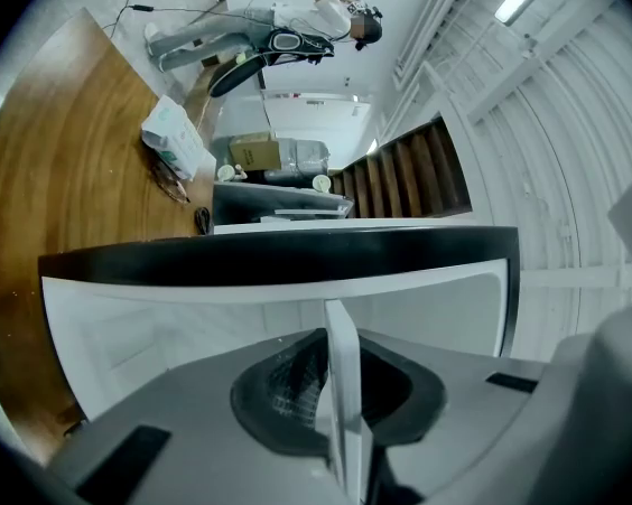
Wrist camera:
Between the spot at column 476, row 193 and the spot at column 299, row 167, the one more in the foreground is the spot at column 476, row 193.
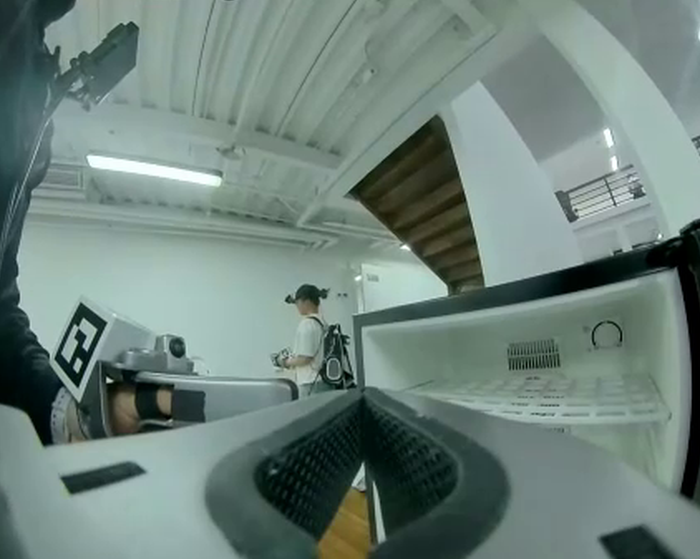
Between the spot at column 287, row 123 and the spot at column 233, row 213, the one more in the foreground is the spot at column 287, row 123.
